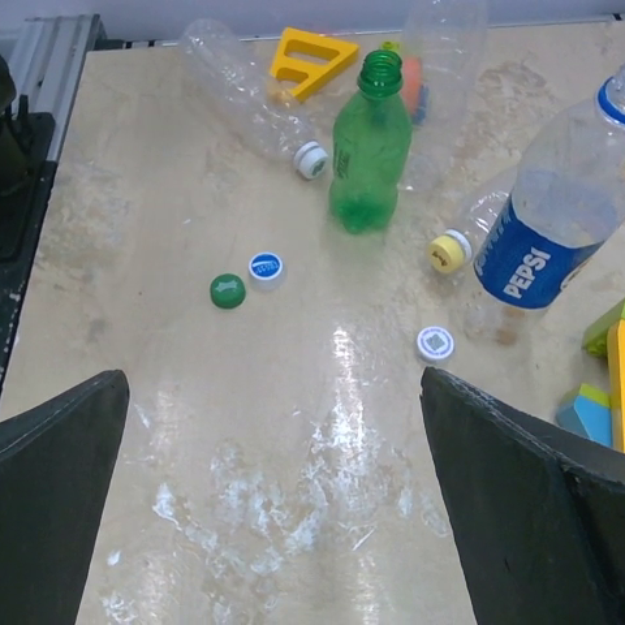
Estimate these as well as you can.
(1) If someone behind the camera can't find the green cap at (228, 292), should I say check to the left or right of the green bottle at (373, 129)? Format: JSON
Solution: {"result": "left"}
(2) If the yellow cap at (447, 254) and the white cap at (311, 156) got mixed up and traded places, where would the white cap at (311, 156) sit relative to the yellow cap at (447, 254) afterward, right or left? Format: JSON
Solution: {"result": "right"}
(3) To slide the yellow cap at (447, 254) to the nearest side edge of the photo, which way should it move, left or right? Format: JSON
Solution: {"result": "right"}
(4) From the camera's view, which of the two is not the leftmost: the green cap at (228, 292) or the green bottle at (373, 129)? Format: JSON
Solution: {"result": "the green bottle"}
